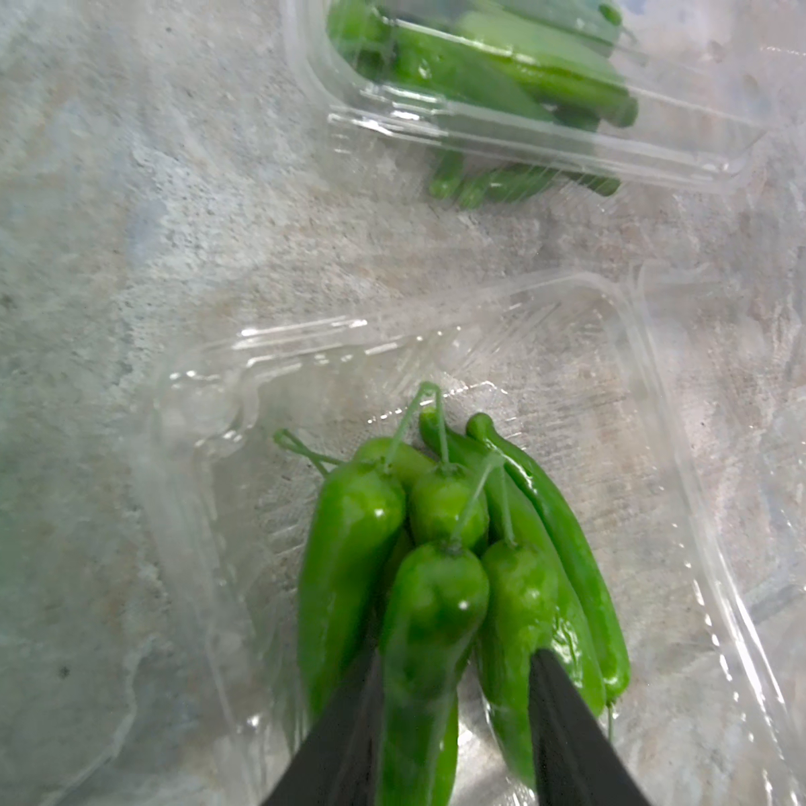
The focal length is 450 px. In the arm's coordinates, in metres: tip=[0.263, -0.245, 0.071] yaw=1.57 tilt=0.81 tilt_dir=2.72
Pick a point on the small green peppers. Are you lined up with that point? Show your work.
Small green peppers: at (430, 601)
Spot straight below the gripper: (445, 658)
Gap right in the image ≈ -0.005 m
Gap up in the image ≈ 0.012 m
Image right, in the arm's axes = (cos(yaw), sin(yaw)) = (cos(1.57), sin(1.57)) = (0.001, 1.000)
Image up, in the arm's axes = (-sin(yaw), cos(yaw)) = (-1.000, 0.001)
Move = gap right * image right + gap up * image up = -0.005 * (0.001, 1.000) + 0.012 * (-1.000, 0.001) = (-0.012, -0.005) m
Target = tip + move = (0.263, -0.245) + (-0.012, -0.005) = (0.251, -0.250) m
Distance to move = sqrt((-0.012)^2 + (-0.005)^2) = 0.013 m
Lined up (within 0.02 m)? 0.013 < 0.02, so yes
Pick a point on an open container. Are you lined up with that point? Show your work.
Open container: at (694, 447)
Spot straight below the gripper: (445, 658)
Gap right in the image ≈ 0.147 m
Gap up in the image ≈ 0.063 m
Image right, in the arm's axes = (cos(yaw), sin(yaw)) = (cos(1.57), sin(1.57)) = (0.001, 1.000)
Image up, in the arm's axes = (-sin(yaw), cos(yaw)) = (-1.000, 0.001)
Move = gap right * image right + gap up * image up = 0.147 * (0.001, 1.000) + 0.063 * (-1.000, 0.001) = (-0.063, 0.147) m
Target = tip + move = (0.263, -0.245) + (-0.063, 0.147) = (0.200, -0.098) m
Distance to move = sqrt((-0.063)^2 + 0.147^2) = 0.160 m
Lined up (within 0.02 m)? 0.160 >= 0.02, so no
